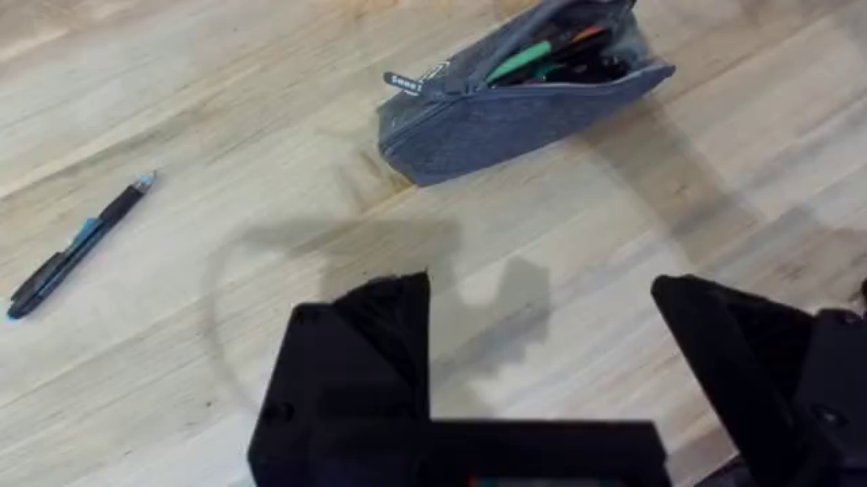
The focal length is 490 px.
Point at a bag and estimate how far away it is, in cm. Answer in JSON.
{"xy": [468, 119], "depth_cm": 35.1}
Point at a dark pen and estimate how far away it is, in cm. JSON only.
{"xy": [58, 265], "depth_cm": 36.7}
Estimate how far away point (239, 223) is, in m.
0.394
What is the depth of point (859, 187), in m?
0.482
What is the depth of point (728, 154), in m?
0.461
